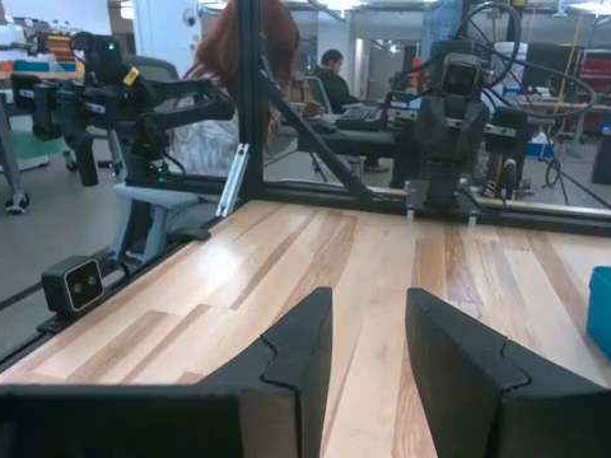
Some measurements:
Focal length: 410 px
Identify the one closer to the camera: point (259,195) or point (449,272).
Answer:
point (449,272)
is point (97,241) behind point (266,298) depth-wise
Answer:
yes
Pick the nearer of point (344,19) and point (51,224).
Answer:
point (51,224)
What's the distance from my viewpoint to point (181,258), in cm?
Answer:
55.8 cm
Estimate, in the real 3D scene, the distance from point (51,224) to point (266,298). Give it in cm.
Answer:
304.8 cm
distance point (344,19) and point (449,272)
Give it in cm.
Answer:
368.3 cm
